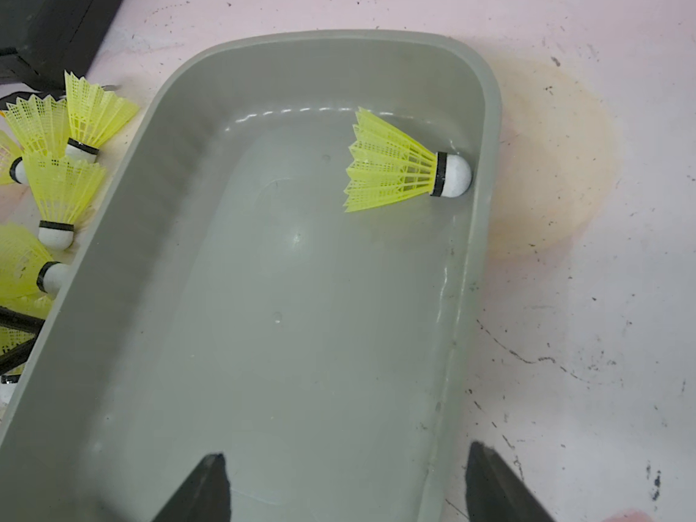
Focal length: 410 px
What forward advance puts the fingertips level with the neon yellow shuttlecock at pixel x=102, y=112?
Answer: 0.329 m.
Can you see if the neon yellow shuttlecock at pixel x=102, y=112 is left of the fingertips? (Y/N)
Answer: Y.
